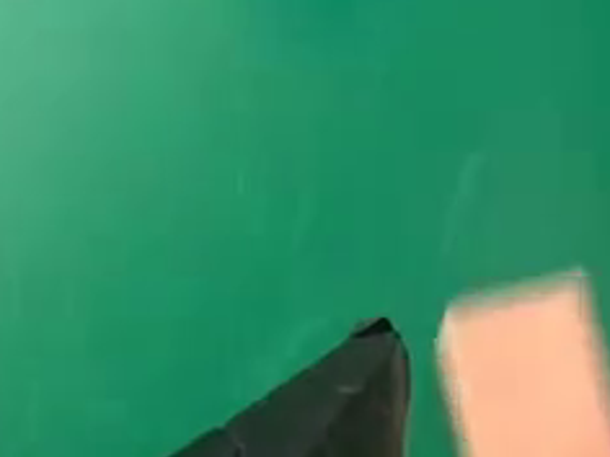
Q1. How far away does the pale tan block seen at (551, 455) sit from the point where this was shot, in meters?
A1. 0.157 meters.

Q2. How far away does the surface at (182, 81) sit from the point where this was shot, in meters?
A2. 0.237 meters.

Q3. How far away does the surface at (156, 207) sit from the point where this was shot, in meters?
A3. 0.224 meters.

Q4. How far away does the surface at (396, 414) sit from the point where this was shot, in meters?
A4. 0.099 meters.

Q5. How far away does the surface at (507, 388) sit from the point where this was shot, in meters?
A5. 0.163 meters.

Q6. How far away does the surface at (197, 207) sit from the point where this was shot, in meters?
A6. 0.222 meters.

